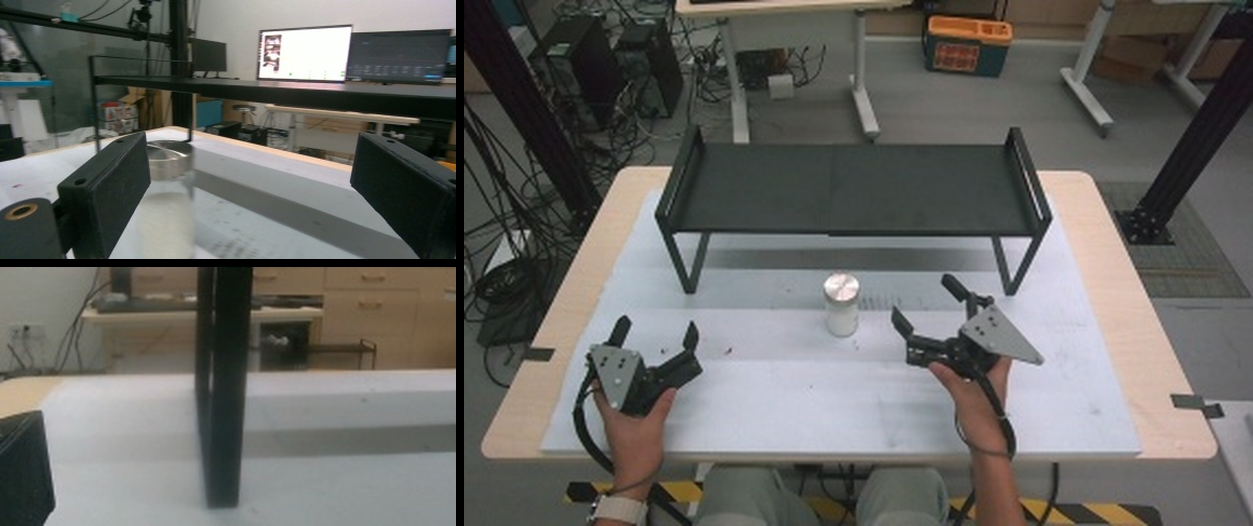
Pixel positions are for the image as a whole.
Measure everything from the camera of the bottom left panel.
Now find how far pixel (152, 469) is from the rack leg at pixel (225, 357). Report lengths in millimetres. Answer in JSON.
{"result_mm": 153}
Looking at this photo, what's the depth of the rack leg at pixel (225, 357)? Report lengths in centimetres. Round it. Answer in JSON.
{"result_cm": 36}
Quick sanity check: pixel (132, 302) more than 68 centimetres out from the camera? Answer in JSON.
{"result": true}
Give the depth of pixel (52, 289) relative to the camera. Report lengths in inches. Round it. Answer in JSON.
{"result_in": 105}
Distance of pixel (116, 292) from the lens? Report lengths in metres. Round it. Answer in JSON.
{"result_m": 1.67}
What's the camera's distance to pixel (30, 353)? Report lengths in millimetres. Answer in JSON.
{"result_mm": 2779}
